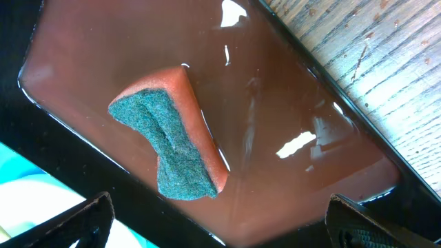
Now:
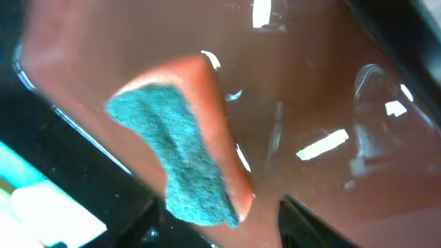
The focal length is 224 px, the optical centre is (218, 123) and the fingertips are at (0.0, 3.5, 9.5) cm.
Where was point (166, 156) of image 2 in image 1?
[158, 143]
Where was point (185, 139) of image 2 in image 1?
[172, 129]
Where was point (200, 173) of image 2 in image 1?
[185, 156]
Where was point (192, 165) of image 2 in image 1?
[178, 150]
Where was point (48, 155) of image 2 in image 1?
[51, 157]
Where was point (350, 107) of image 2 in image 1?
[305, 106]
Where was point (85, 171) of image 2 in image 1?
[84, 169]
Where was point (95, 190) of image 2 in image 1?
[94, 184]
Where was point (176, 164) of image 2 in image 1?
[165, 149]
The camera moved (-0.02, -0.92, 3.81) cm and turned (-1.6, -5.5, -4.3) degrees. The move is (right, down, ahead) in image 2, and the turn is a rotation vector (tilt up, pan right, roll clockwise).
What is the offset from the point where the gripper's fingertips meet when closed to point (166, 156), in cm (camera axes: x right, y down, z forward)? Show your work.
Same point in image 1: (158, 143)
Lens distortion: small
Corrected for the turn = (158, 143) rotated by (1.6, 5.5, 4.3) degrees = (180, 133)
Parallax in y = 133 - 156 = -23 px
Pixels from centre = 133 - 123 = 10 px
Depth = (focal length * move down - pixels from centre * move ahead) / parallax = (224 * (-0.92) - 10 * 3.81) / (-23) = (-206.08 - 38.1) / (-23) = -244.18 / (-23) = 10.6 cm
Right of the camera = (x - centre x) * depth / focal length = (166 - 218) * 10.6 / 224 = -2.5 cm
Down from the camera = (y - centre y) * depth / focal length = (156 - 123) * 10.6 / 224 = 1.6 cm
From the fingertips = (right, down, depth) - fingertips = (-2.5, 1.6, 10.6) - (0.0, 3.5, 9.5) = (-2.5, -1.9, 1.1) cm
Between the fingers? no
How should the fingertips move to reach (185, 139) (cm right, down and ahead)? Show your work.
Same point in image 1: (172, 129)
Lens distortion: small
Corrected for the turn = (172, 129) rotated by (1.6, 5.5, 4.3) degrees = (194, 120)
Parallax in y = 120 - 139 = -19 px
Pixels from centre = 120 - 123 = -3 px
Depth = (focal length * move down - pixels from centre * move ahead) / parallax = (224 * (-0.92) - (-3) * 3.81) / (-19) = (-206.08 - (-11.43)) / (-19) = -194.65 / (-19) = 10.2 cm
Right of the camera = (x - centre x) * depth / focal length = (185 - 218) * 10.2 / 224 = -1.5 cm
Down from the camera = (y - centre y) * depth / focal length = (139 - 123) * 10.2 / 224 = 0.7 cm
From the fingertips = (right, down, depth) - fingertips = (-1.5, 0.7, 10.2) - (0.0, 3.5, 9.5) = (-1.5, -2.8, 0.7) cm
Between the fingers? no
